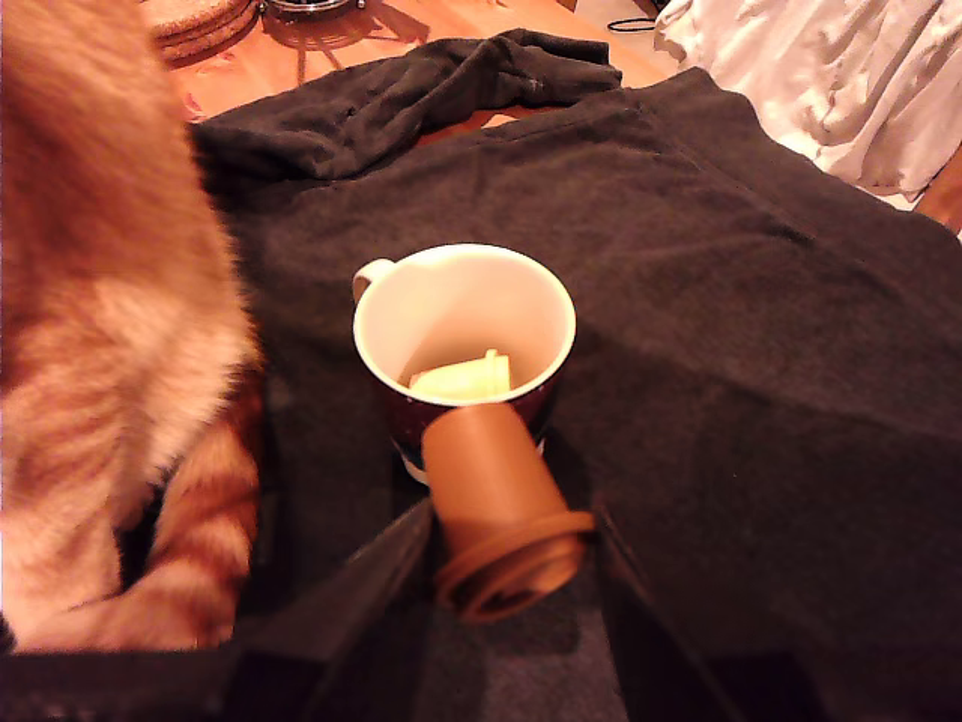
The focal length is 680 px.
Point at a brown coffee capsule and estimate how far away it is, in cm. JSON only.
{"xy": [513, 533], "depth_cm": 11.0}
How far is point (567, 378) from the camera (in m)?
0.328
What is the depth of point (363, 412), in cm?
31.5
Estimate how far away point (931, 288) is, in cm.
35.8
